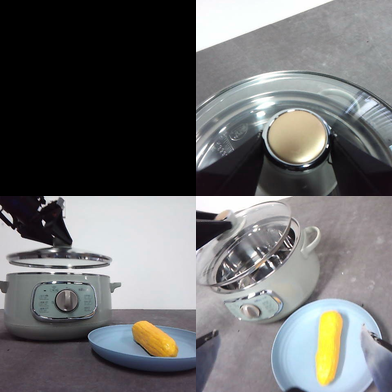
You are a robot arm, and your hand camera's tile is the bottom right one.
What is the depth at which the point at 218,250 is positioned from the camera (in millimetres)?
504

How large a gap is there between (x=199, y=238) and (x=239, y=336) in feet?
0.773

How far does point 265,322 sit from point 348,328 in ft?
0.590

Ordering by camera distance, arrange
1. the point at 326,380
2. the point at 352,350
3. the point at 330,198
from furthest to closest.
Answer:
the point at 330,198 > the point at 352,350 > the point at 326,380

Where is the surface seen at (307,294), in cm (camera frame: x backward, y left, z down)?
(-43.6, -2.9, 0.1)

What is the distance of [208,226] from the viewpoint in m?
0.400

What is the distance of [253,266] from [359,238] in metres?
0.297

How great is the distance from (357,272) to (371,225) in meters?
0.164

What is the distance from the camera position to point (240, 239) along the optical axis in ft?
1.681

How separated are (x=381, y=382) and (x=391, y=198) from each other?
0.599 metres

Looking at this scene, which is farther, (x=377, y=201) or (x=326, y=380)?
(x=377, y=201)

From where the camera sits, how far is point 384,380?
106mm

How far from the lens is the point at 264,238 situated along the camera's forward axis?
516 millimetres

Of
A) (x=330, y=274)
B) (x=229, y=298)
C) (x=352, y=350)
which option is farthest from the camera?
(x=330, y=274)

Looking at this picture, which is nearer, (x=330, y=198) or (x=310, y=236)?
(x=310, y=236)

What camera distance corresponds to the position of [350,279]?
457 mm

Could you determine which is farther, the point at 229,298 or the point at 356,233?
the point at 356,233

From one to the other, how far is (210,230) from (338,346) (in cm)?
33.3

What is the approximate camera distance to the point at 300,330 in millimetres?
417

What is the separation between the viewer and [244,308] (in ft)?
1.302

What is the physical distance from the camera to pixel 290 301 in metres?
0.416

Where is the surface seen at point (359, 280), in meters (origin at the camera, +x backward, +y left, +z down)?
(-0.445, -0.142, -0.030)

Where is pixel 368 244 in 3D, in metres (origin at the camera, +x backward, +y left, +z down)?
(-0.498, -0.181, -0.119)
